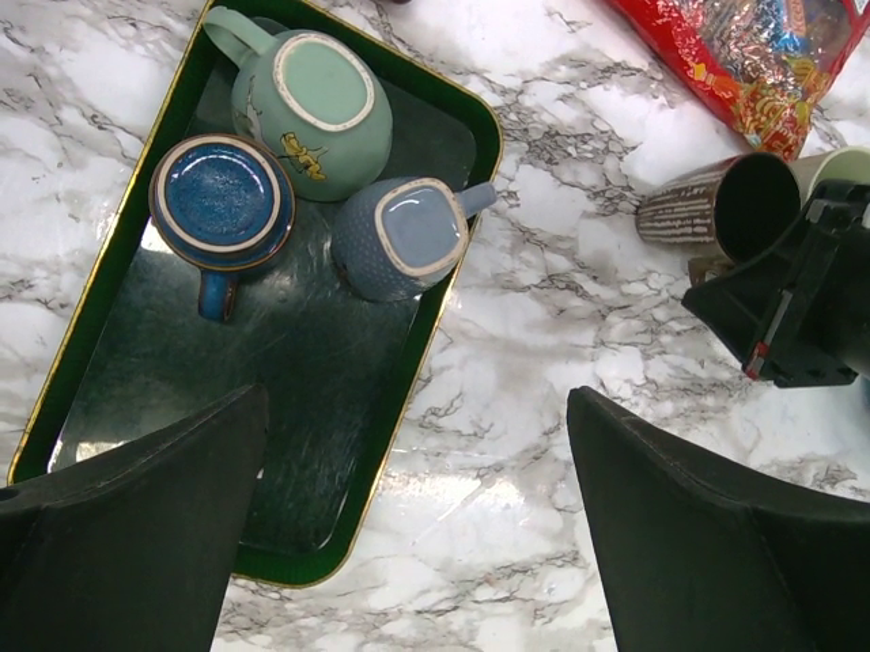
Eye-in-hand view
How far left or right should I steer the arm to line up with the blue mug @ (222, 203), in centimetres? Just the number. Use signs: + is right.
-8.7
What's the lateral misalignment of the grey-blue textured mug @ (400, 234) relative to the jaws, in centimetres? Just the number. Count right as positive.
-1.1
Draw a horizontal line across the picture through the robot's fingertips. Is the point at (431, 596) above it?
No.
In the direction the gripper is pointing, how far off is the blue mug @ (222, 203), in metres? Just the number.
0.108
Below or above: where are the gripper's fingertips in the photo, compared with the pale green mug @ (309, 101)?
Below.
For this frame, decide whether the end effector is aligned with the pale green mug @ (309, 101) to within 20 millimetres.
No.
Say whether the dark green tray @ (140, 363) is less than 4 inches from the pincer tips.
No.
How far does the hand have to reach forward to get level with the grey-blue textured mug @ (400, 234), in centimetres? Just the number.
11.1
